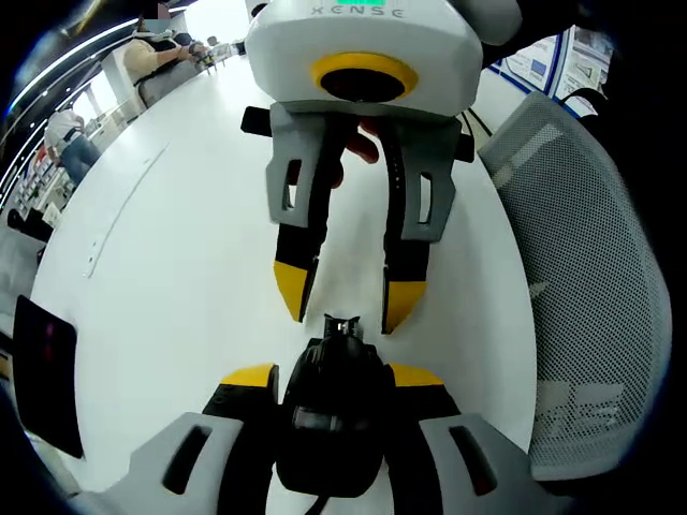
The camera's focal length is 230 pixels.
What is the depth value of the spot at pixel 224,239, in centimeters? 21.7 cm
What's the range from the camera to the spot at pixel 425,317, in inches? 7.0 in
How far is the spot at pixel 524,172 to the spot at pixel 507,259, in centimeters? 15.1 cm
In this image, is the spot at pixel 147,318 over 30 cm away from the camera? no
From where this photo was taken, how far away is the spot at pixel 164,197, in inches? 10.2 in
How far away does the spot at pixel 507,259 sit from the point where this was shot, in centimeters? 19.7 cm
